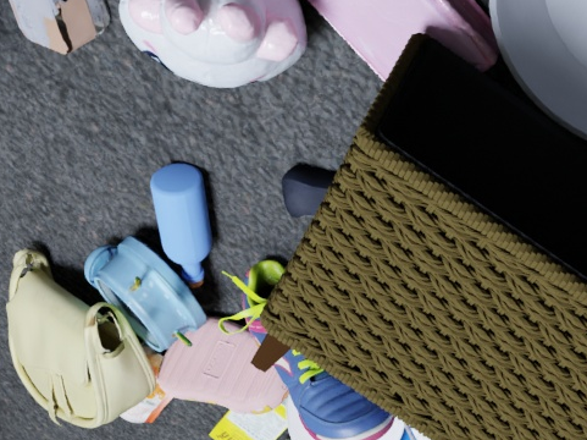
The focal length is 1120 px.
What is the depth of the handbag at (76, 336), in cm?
120.9
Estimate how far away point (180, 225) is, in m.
1.032
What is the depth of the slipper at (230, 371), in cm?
114.0
